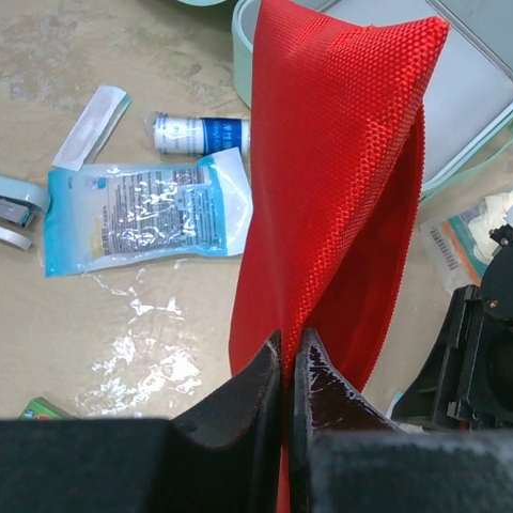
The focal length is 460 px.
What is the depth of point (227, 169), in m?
0.397
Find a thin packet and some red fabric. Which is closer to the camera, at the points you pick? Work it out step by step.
Thin packet: at (136, 213), depth ~ 38.1 cm
Red fabric: at (341, 72), depth ~ 10.1 cm
Comparison: 10.1 < 38.1
Closer: red fabric
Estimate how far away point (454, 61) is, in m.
0.481
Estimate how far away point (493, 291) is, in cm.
21.4
